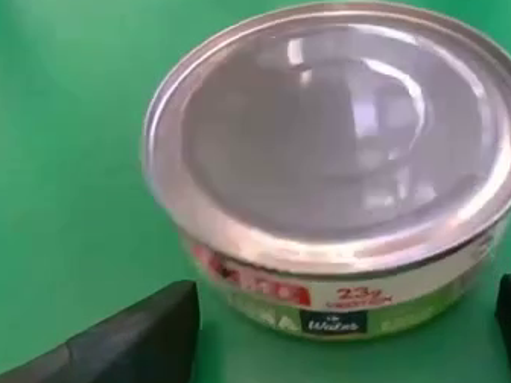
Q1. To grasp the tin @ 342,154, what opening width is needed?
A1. 8.0 centimetres

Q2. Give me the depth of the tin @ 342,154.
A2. 10.0 centimetres

